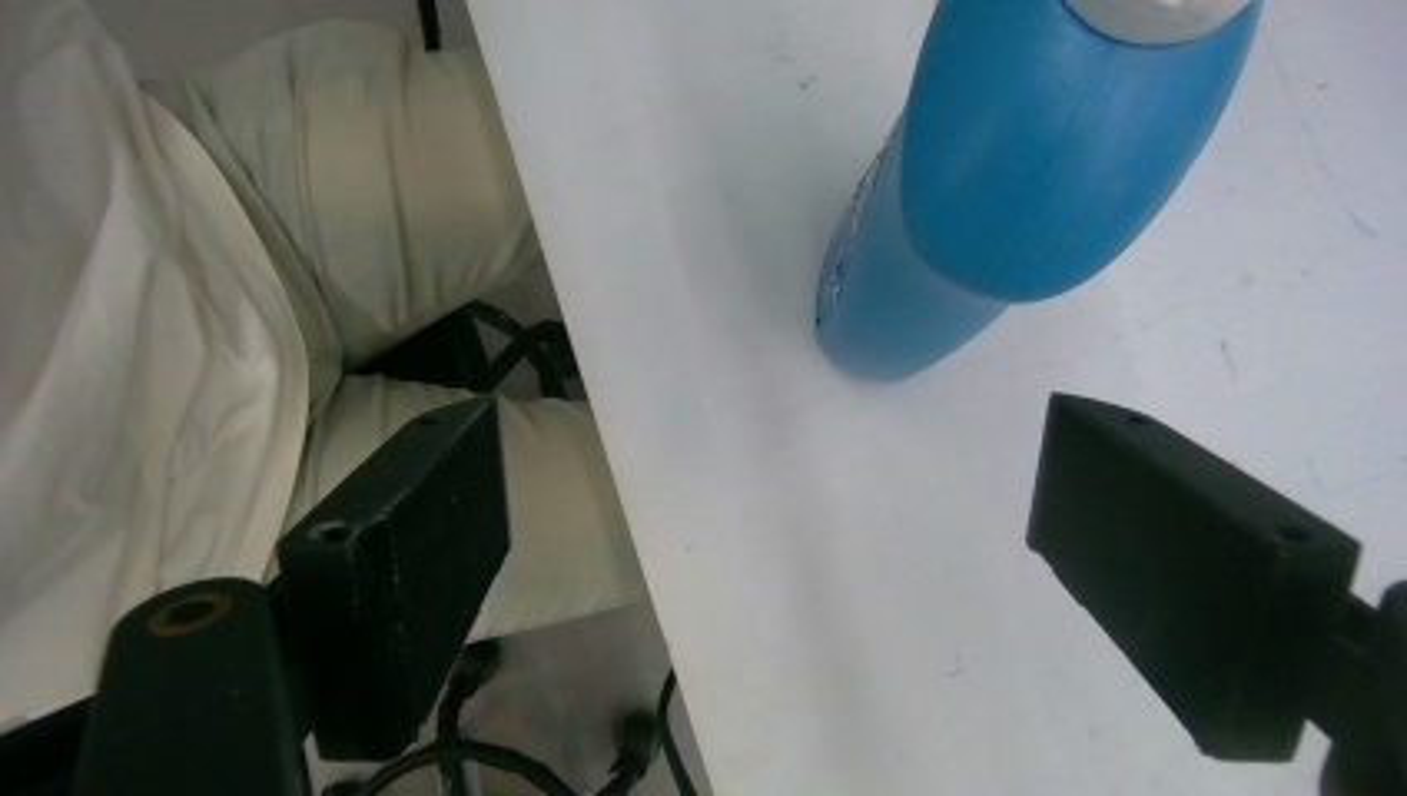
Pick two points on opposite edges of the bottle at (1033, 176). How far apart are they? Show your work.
Real size ≈ 4.7 cm
Endpoints: (900, 117), (1142, 225)
Apparent size = √((1142 - 900)² + (225 - 117)²) = 265 px
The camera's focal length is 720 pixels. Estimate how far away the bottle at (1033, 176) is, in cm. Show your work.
Depth = focal length × real size / apparent size = 720 × 4.7 / 265 = 12.8 cm
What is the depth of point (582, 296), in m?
0.28
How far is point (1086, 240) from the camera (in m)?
0.13
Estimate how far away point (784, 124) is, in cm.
28.7
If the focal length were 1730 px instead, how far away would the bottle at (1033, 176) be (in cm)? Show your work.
Depth = focal length × real size / apparent size = 1730 × 4.7 / 265 = 30.7 cm
